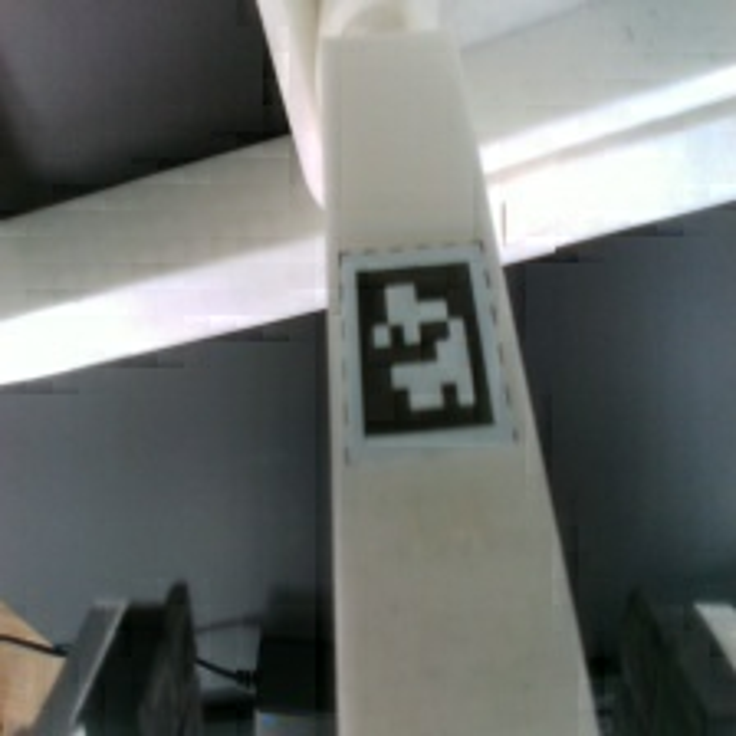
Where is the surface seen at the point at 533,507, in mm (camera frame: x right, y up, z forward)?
(21, -11, 69)

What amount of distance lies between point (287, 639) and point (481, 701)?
1.212 ft

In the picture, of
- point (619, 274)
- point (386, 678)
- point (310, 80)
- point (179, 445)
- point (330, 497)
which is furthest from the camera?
point (330, 497)

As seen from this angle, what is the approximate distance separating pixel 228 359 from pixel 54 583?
0.683 feet

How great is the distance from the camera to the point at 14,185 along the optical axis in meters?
0.191

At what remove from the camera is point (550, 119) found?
0.149 metres

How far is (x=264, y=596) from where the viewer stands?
1.219 ft

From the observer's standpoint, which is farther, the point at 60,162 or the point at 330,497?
the point at 330,497

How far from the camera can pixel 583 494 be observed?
304 mm

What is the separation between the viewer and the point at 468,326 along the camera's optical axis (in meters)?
0.088

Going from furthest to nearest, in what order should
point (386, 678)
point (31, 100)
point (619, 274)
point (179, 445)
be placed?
point (179, 445), point (619, 274), point (31, 100), point (386, 678)

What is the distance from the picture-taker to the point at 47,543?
32.8cm

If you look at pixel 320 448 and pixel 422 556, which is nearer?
pixel 422 556

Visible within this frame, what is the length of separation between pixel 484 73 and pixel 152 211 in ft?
0.378

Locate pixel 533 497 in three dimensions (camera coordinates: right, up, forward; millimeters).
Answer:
(22, -10, 70)

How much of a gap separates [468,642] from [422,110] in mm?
68

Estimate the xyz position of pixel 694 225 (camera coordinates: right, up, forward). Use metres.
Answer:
(0.126, 0.030, 0.204)

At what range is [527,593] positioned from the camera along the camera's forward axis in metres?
0.065

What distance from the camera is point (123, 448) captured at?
0.911 feet

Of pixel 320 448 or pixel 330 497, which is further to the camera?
pixel 330 497

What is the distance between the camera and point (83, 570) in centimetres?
34.7

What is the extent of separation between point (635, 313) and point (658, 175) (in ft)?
0.274

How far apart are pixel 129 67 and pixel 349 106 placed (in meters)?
0.097
